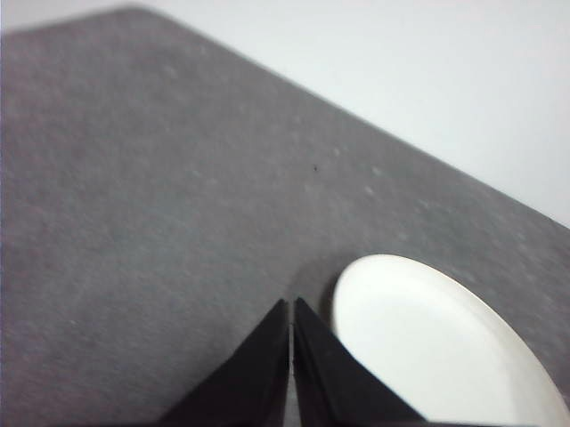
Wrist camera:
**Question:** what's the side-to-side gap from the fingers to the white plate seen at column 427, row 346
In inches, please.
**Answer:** About 4.3 inches to the right.

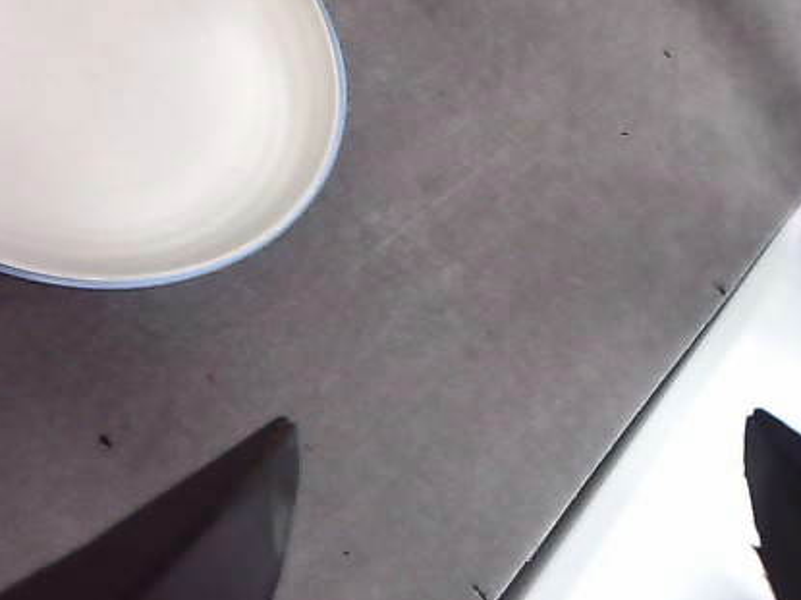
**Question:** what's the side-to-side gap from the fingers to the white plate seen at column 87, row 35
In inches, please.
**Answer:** About 6.9 inches to the left.

